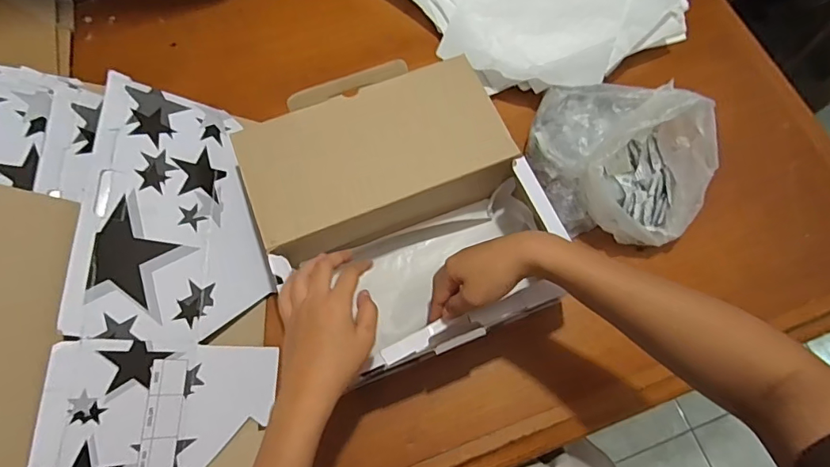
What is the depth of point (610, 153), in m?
0.48
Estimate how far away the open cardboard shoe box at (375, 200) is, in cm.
53.2
